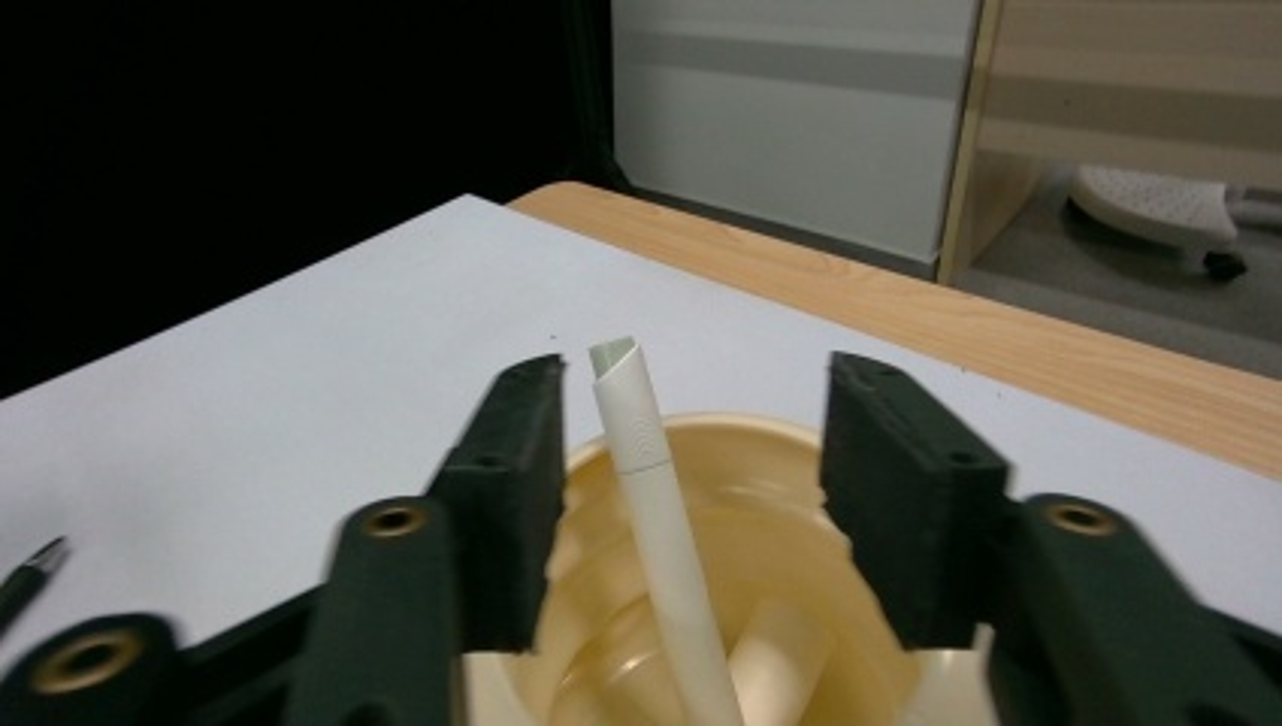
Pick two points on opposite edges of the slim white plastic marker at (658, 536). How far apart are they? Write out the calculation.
True span ≈ 1.1 cm
Edges: (637, 543), (687, 529)
Span in the image = √((687 - 637)² + (543 - 529)²) = 52 px
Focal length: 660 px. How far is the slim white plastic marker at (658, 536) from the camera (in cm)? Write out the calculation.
Depth = focal length × true span / span in the image = 660 × 1.1 / 52 = 14.0 cm
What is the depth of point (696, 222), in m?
0.50
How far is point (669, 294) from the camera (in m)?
0.39
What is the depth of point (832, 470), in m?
0.10
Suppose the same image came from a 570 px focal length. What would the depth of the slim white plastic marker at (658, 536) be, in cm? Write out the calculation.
Depth = focal length × true span / span in the image = 570 × 1.1 / 52 = 12.1 cm
